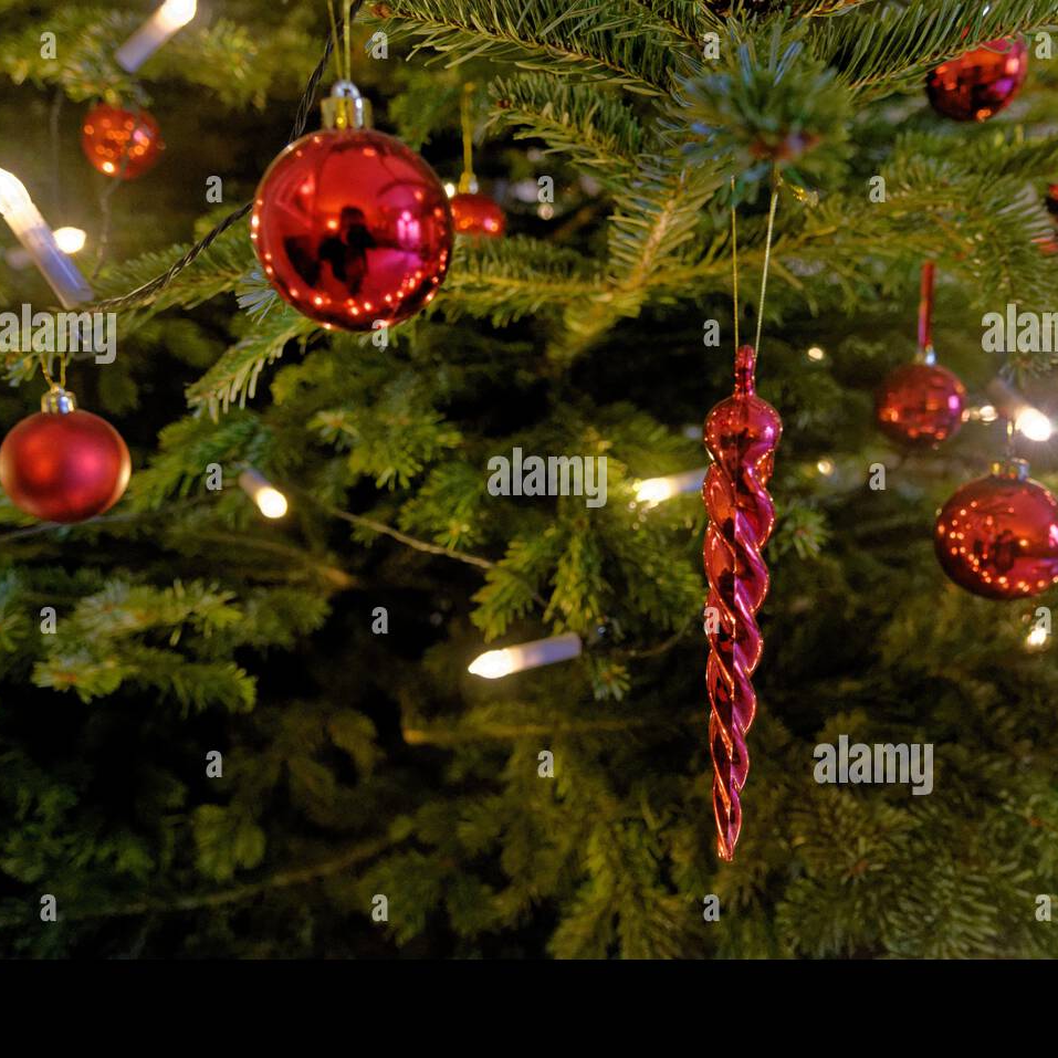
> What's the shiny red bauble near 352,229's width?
0.059 m
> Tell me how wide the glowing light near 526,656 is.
0.012 m
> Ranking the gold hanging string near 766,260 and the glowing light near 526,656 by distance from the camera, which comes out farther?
The glowing light
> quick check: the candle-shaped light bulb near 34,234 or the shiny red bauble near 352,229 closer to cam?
The shiny red bauble
